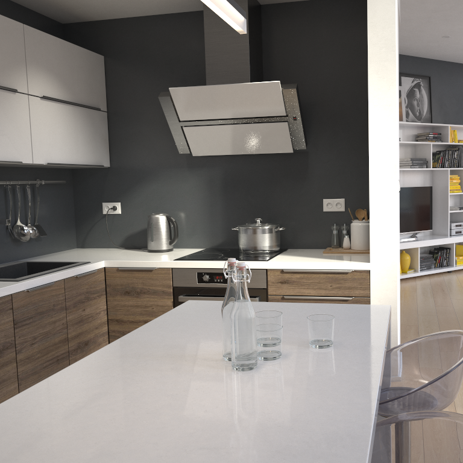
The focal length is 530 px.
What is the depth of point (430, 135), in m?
7.398
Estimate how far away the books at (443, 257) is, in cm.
756.6
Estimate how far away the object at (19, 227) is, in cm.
345.7
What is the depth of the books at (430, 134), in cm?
741.6
